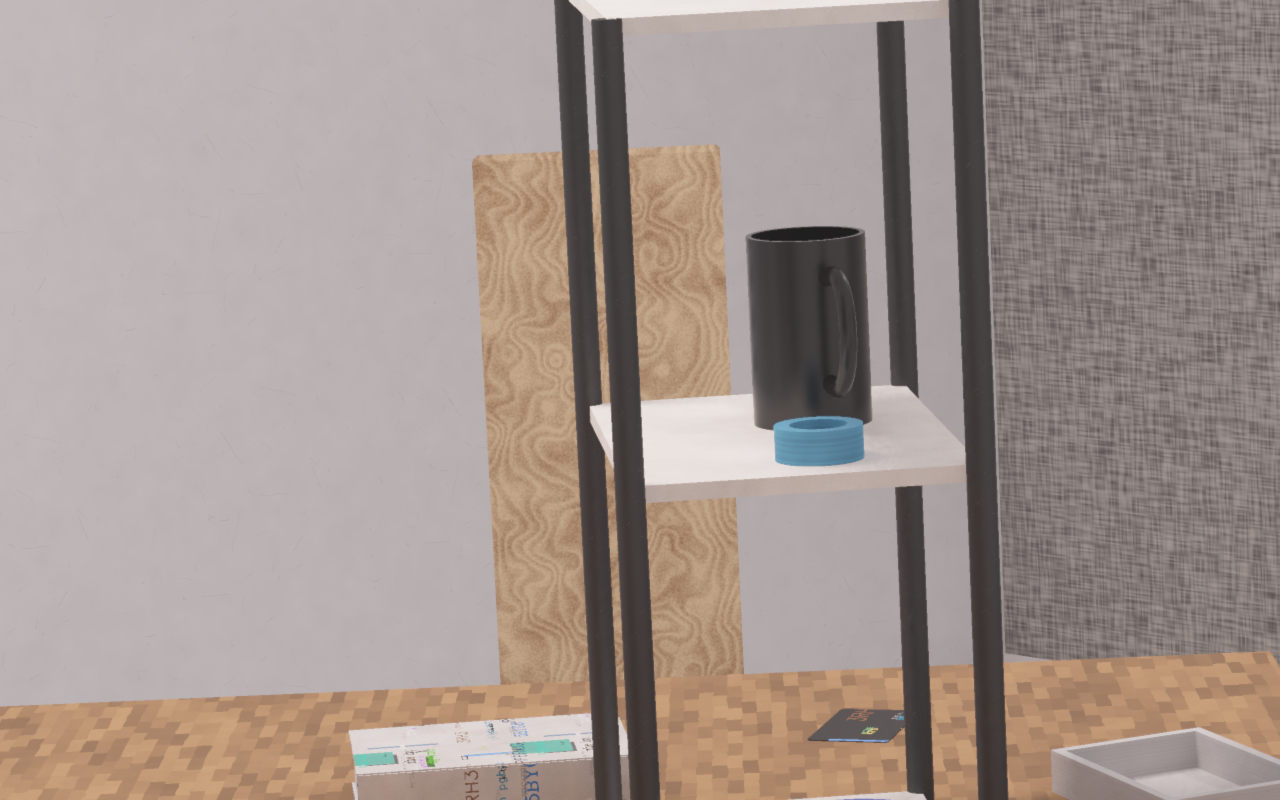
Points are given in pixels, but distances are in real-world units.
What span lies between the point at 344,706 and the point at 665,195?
142.1 centimetres

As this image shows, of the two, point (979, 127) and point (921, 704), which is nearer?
point (979, 127)

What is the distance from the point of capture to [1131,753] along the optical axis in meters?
2.755

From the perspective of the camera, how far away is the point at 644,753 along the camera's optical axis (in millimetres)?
2414

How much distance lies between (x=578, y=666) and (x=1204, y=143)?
2.457 m

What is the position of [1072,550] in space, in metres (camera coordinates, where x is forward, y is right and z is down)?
(6.973, 0.669, 0.233)

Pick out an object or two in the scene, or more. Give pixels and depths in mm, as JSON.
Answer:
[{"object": "card", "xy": [861, 726], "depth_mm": 2931}]

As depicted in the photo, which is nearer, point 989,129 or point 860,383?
point 860,383

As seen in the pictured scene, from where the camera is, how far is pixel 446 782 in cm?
273.6

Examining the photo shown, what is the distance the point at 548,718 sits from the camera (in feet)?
9.350

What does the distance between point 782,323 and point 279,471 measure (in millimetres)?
3472

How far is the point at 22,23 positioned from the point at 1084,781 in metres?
3.143

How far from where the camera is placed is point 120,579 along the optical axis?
227.29 inches

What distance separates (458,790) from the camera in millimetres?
2737

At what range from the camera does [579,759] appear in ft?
9.000

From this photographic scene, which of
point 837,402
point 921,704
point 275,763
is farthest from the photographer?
point 275,763

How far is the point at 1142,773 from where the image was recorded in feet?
9.055

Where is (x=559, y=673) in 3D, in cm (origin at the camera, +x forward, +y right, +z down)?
(448.7, -8.0, 27.2)
